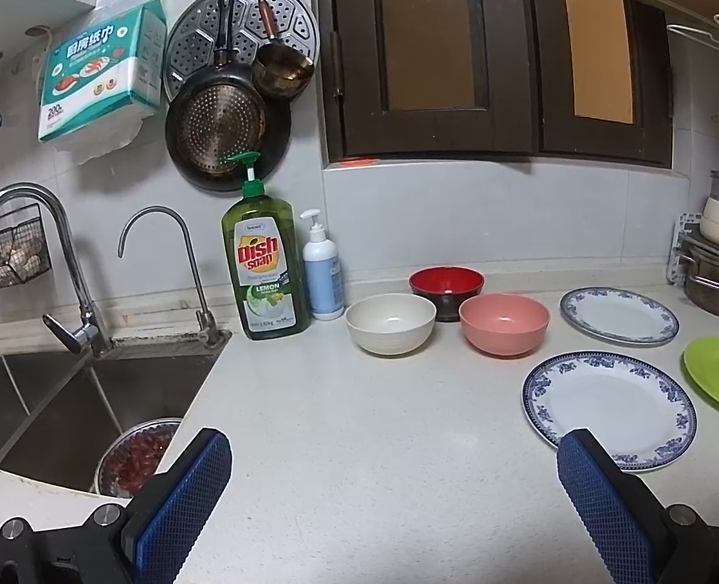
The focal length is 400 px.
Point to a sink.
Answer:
(45, 403)

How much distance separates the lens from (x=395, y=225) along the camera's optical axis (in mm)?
673

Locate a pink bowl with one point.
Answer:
(503, 324)

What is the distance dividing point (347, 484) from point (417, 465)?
0.07 m

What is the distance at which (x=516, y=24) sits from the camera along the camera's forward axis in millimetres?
497

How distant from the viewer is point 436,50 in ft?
2.02

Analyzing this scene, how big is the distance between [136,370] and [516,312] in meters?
0.67

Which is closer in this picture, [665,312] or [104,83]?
[104,83]

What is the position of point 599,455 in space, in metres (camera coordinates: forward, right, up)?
(0.082, 0.062, -0.042)

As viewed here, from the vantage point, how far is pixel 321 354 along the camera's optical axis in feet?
1.85

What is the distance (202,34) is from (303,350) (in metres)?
0.57

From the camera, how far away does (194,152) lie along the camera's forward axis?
0.58 metres

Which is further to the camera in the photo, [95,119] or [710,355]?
[95,119]

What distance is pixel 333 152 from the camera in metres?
0.69

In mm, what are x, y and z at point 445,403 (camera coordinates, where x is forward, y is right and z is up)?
(428, 97, -127)

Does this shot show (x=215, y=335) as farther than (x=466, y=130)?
Yes

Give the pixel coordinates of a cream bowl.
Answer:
[390, 324]

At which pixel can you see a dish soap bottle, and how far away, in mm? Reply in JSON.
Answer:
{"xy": [265, 268], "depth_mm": 576}

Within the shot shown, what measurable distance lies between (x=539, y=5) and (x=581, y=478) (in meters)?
0.82

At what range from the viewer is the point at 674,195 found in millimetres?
619

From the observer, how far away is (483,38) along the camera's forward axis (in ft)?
1.74

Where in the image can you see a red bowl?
(445, 287)
